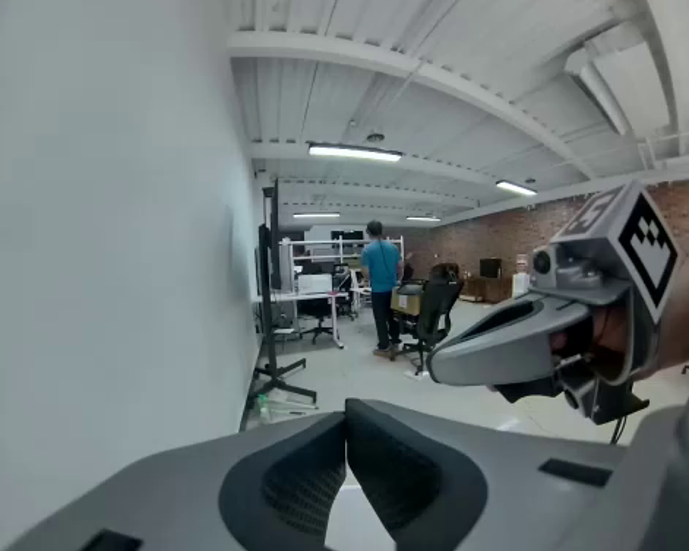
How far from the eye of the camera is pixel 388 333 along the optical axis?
104.62 inches

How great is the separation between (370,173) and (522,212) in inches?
146.10

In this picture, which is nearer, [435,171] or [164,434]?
[164,434]

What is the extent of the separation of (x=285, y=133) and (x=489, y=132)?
2.69m

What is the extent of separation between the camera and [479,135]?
8.365ft

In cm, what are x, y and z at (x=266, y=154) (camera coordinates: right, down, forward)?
(-108.5, -174.4, 287.2)

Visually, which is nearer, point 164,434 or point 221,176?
point 164,434

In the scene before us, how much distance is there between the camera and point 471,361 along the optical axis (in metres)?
0.12

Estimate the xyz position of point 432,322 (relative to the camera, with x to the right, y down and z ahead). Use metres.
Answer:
(0.880, 0.459, 2.089)

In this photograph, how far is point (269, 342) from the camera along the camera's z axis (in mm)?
1780

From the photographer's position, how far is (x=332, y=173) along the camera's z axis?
409.3cm

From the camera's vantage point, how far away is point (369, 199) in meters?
4.96

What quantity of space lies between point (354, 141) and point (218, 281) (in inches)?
107.04

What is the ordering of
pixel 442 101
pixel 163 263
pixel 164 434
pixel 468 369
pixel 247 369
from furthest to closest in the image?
pixel 442 101 → pixel 247 369 → pixel 163 263 → pixel 164 434 → pixel 468 369

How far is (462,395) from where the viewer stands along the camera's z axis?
5.258 ft

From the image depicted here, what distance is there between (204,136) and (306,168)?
310.0cm

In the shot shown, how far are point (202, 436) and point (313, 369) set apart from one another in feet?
5.33

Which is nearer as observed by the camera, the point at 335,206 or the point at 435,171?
the point at 435,171

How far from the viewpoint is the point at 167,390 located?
53.5 cm

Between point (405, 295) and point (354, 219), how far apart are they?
338.7 centimetres

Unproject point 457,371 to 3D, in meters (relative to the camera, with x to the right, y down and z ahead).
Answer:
(0.074, 0.062, 0.126)

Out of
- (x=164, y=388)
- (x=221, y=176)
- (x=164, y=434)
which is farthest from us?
(x=221, y=176)

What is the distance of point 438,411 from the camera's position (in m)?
1.43
